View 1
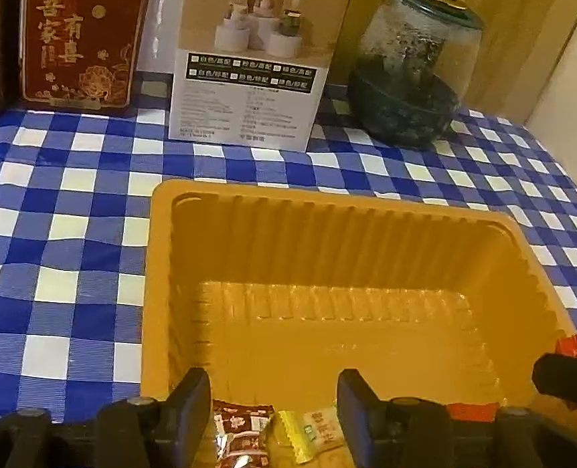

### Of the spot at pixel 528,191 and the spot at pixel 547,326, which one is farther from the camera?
spot at pixel 528,191

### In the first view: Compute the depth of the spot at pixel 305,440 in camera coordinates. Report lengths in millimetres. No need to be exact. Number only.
258

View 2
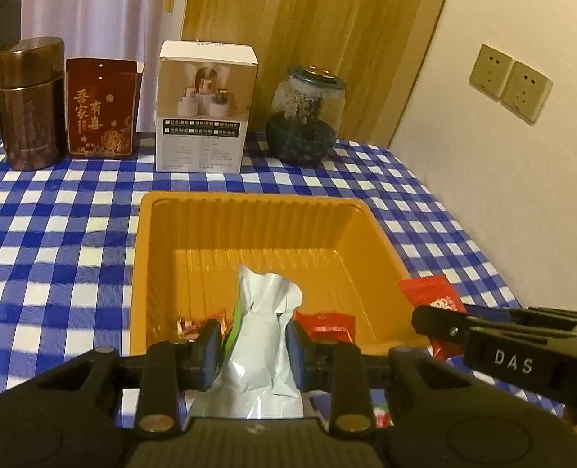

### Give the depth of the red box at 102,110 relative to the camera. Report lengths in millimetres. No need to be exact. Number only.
410

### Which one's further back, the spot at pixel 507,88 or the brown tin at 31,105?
spot at pixel 507,88

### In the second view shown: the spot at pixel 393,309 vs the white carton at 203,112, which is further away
white carton at 203,112

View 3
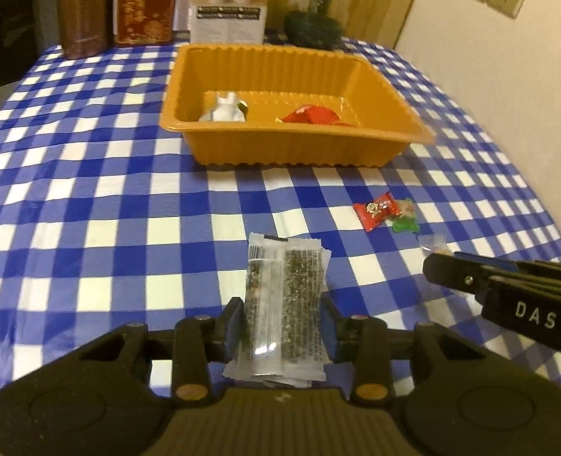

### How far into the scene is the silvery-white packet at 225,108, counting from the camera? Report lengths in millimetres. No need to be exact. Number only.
315

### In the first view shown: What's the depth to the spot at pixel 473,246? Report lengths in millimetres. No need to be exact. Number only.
366

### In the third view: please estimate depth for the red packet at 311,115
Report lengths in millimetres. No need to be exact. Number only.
327

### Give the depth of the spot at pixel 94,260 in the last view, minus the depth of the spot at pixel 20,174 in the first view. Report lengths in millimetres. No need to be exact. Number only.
-151

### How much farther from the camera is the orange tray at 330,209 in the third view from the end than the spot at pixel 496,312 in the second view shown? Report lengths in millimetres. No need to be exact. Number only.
144

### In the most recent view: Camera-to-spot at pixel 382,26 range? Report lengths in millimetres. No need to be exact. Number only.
642

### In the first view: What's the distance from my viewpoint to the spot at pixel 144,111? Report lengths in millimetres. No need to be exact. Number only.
472

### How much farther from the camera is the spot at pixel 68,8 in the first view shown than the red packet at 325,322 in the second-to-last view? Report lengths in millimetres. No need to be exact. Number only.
52

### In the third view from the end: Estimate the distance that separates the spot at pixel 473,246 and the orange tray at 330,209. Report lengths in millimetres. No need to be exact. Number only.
123

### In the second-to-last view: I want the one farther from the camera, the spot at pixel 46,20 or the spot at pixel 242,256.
spot at pixel 46,20

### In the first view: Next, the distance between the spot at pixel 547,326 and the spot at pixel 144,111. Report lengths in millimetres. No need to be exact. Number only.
406

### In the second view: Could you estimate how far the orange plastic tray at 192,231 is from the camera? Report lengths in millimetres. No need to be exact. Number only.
371

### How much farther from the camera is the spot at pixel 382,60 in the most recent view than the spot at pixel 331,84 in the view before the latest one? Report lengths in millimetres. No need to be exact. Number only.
109

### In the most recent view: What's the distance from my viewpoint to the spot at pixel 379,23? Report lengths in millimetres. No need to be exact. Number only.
634

